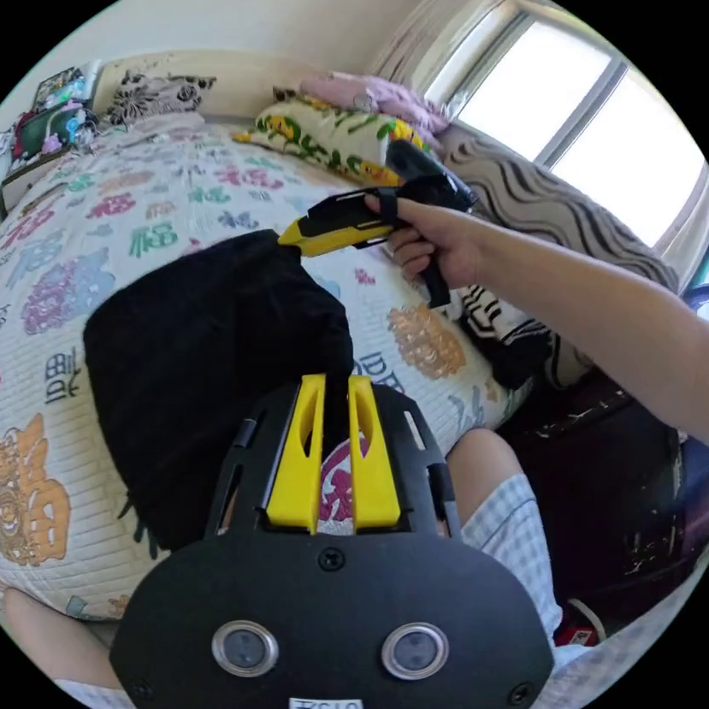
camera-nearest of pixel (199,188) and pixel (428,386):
Pixel (428,386).
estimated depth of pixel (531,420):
60.4 centimetres.
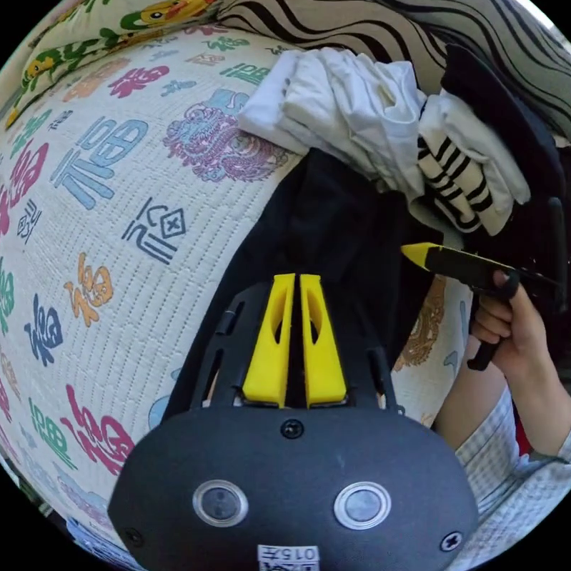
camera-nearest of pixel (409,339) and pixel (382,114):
Pixel (382,114).
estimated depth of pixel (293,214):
21.9 centimetres.
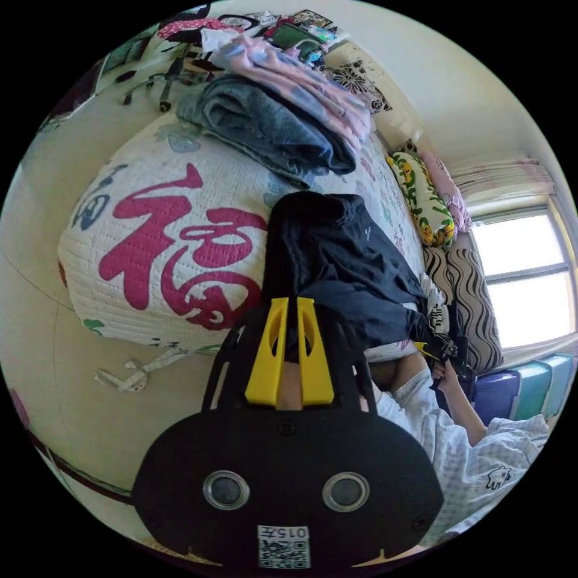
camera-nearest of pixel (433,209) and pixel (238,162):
Pixel (238,162).
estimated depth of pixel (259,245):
23.1 centimetres.
